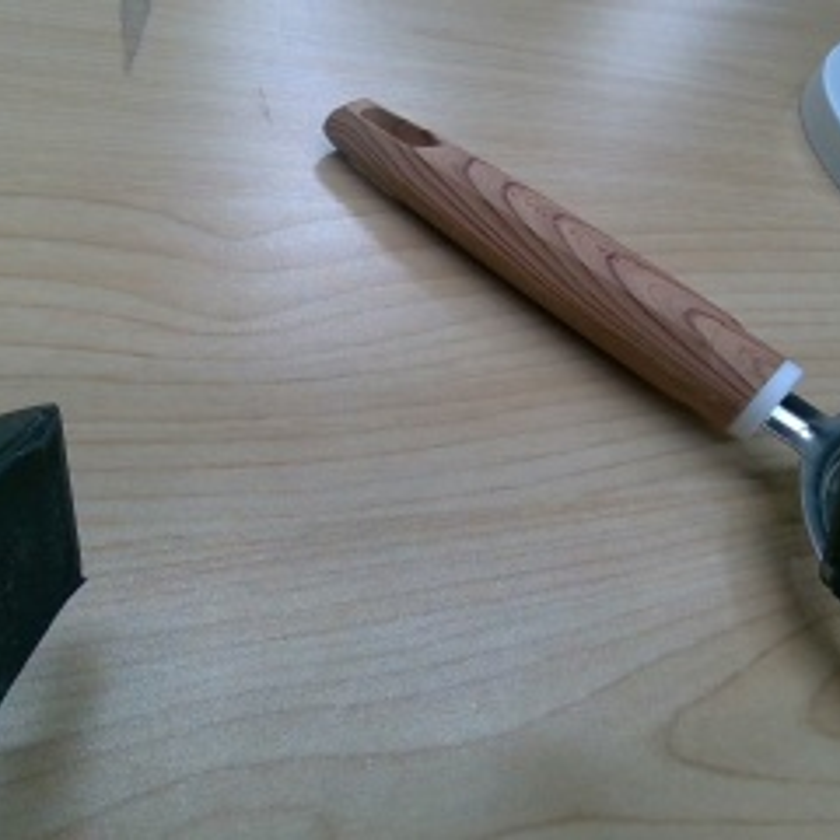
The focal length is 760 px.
Measured end to end, the wooden handle is approximately 4.7 inches.
Width-wise, the wooden handle comes in at 0.8 inches.
The estimated depth of the wooden handle from the camera is 6.1 inches.
